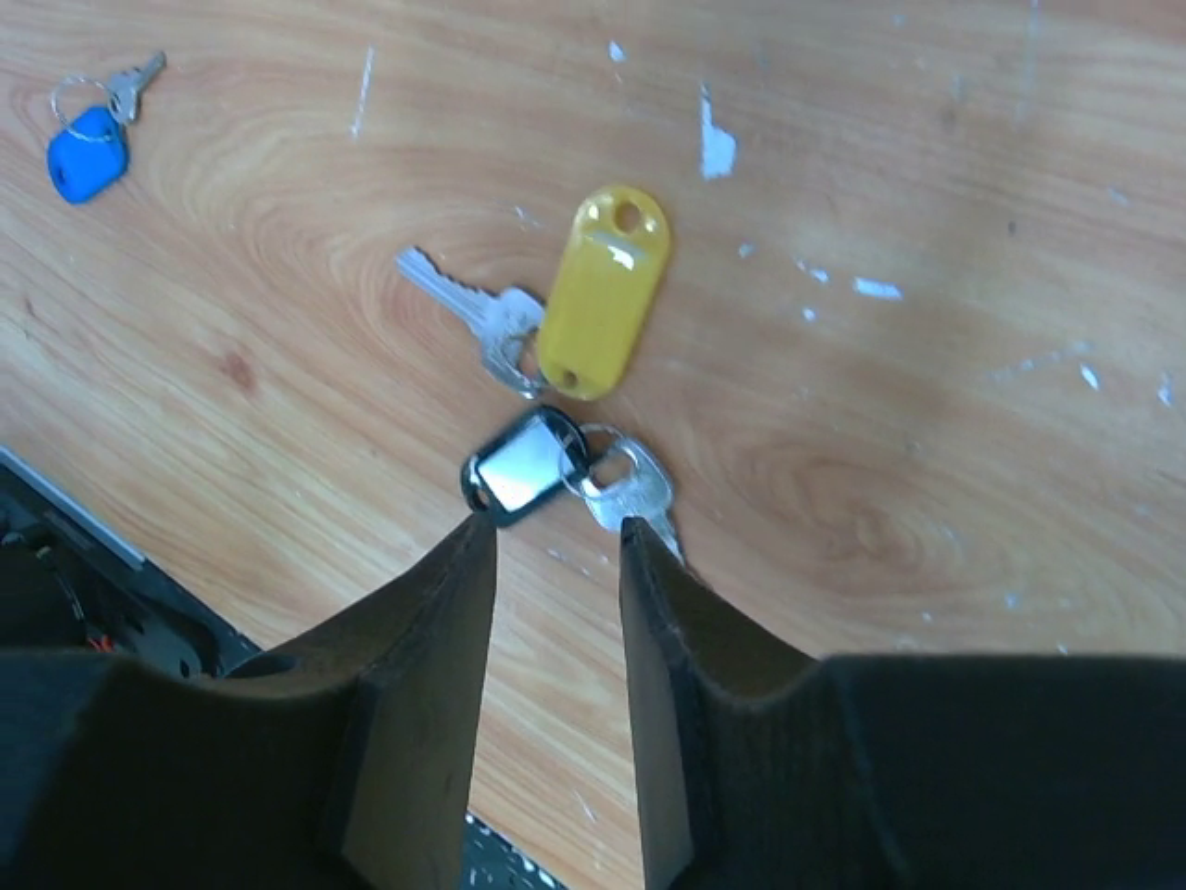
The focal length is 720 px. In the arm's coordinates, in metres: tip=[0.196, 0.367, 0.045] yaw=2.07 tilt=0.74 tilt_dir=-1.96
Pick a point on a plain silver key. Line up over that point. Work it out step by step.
Plain silver key: at (125, 84)
Where the gripper would land: (623, 487)
Offset right in the image ~ -0.173 m
Offset up in the image ~ 0.100 m
Image right, in the arm's axes = (cos(yaw), sin(yaw)) = (cos(2.07), sin(2.07)) = (-0.479, 0.878)
Image up, in the arm's axes = (-sin(yaw), cos(yaw)) = (-0.878, -0.479)
Move = offset right * image right + offset up * image up = -0.173 * (-0.479, 0.878) + 0.100 * (-0.878, -0.479) = (-0.005, -0.200) m
New position = tip + move = (0.196, 0.367) + (-0.005, -0.200) = (0.191, 0.167) m
Length of the move = sqrt((-0.005)**2 + (-0.200)**2) = 0.200 m
Already lined up (within 0.02 m)? 0.200 >= 0.02, so no
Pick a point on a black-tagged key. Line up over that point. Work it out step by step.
Black-tagged key: at (521, 468)
Where the gripper would land: (623, 487)
Offset right in the image ~ -0.027 m
Offset up in the image ~ 0.001 m
Image right, in the arm's axes = (cos(yaw), sin(yaw)) = (cos(2.07), sin(2.07)) = (-0.479, 0.878)
Image up, in the arm's axes = (-sin(yaw), cos(yaw)) = (-0.878, -0.479)
Move = offset right * image right + offset up * image up = -0.027 * (-0.479, 0.878) + 0.001 * (-0.878, -0.479) = (0.012, -0.024) m
New position = tip + move = (0.196, 0.367) + (0.012, -0.024) = (0.208, 0.343) m
Length of the move = sqrt(0.012**2 + (-0.024)**2) = 0.027 m
Already lined up (within 0.02 m)? 0.027 >= 0.02, so no
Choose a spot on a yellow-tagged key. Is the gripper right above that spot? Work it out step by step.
Yellow-tagged key: at (619, 240)
Where the gripper would land: (623, 487)
Offset right in the image ~ -0.001 m
Offset up in the image ~ 0.057 m
Image right, in the arm's axes = (cos(yaw), sin(yaw)) = (cos(2.07), sin(2.07)) = (-0.479, 0.878)
Image up, in the arm's axes = (-sin(yaw), cos(yaw)) = (-0.878, -0.479)
Move = offset right * image right + offset up * image up = -0.001 * (-0.479, 0.878) + 0.057 * (-0.878, -0.479) = (-0.050, -0.028) m
New position = tip + move = (0.196, 0.367) + (-0.050, -0.028) = (0.146, 0.339) m
Length of the move = sqrt((-0.050)**2 + (-0.028)**2) = 0.057 m
Lined up (within 0.02 m)? 0.057 >= 0.02, so no
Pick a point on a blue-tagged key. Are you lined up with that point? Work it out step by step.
Blue-tagged key: at (88, 158)
Where the gripper would land: (623, 487)
Offset right in the image ~ -0.199 m
Offset up in the image ~ 0.080 m
Image right, in the arm's axes = (cos(yaw), sin(yaw)) = (cos(2.07), sin(2.07)) = (-0.479, 0.878)
Image up, in the arm's axes = (-sin(yaw), cos(yaw)) = (-0.878, -0.479)
Move = offset right * image right + offset up * image up = -0.199 * (-0.479, 0.878) + 0.080 * (-0.878, -0.479) = (0.025, -0.213) m
New position = tip + move = (0.196, 0.367) + (0.025, -0.213) = (0.221, 0.154) m
Length of the move = sqrt(0.025**2 + (-0.213)**2) = 0.214 m
Lined up (within 0.02 m)? 0.214 >= 0.02, so no
